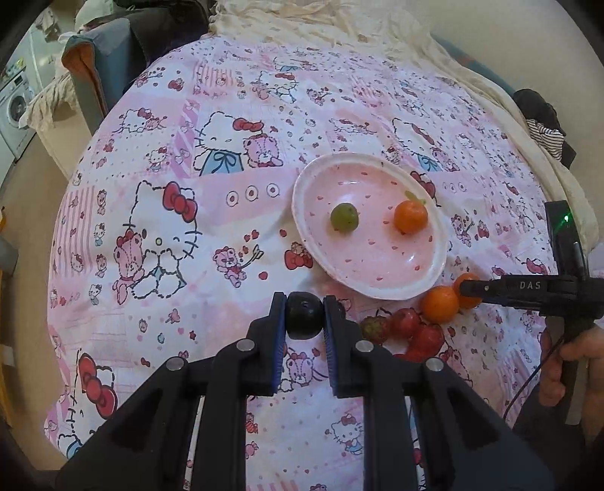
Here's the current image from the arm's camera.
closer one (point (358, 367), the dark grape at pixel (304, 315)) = Point (358, 367)
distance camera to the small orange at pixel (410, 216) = 10.0 inches
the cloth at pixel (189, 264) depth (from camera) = 7.8 inches
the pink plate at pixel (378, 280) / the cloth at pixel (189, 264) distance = 7.5 inches
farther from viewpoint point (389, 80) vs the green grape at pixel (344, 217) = Point (389, 80)
